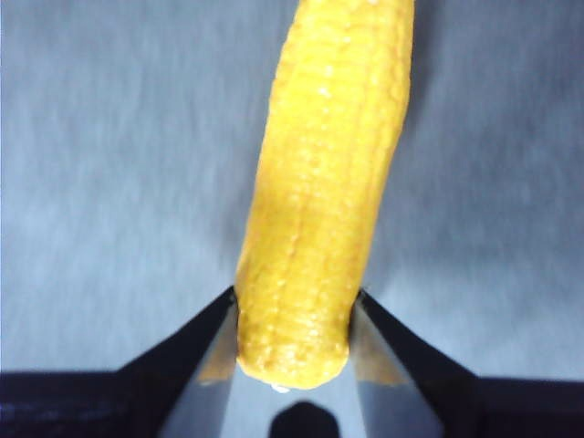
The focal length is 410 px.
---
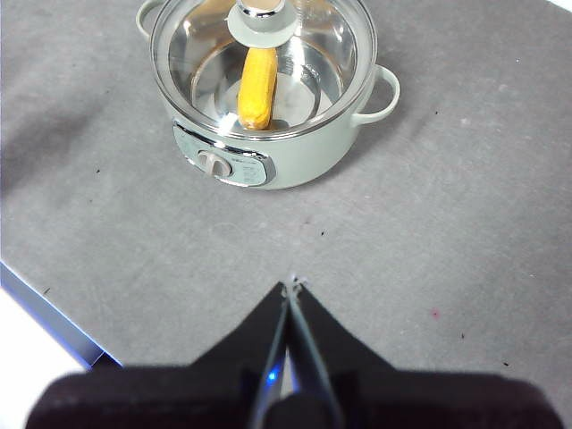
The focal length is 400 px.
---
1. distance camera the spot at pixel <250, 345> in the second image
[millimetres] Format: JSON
{"value_mm": 88}
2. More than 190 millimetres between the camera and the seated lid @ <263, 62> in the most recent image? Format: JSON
{"value": true}
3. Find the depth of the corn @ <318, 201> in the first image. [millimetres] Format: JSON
{"value_mm": 111}
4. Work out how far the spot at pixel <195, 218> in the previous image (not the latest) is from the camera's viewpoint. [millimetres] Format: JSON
{"value_mm": 158}
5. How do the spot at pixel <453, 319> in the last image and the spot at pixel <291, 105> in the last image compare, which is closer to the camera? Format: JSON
{"value": "spot at pixel <453, 319> in the last image"}
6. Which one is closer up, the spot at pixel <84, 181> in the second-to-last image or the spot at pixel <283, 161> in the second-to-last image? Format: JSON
{"value": "spot at pixel <283, 161> in the second-to-last image"}
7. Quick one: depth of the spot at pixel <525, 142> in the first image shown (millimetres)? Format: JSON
{"value_mm": 141}
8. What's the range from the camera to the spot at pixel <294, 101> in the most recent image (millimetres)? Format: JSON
{"value_mm": 534}
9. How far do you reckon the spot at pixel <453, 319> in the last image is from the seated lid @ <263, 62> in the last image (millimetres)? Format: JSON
{"value_mm": 369}
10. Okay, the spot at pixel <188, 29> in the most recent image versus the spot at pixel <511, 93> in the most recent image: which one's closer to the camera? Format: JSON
{"value": "spot at pixel <188, 29> in the most recent image"}
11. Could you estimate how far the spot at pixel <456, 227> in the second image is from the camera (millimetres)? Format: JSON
{"value_mm": 500}
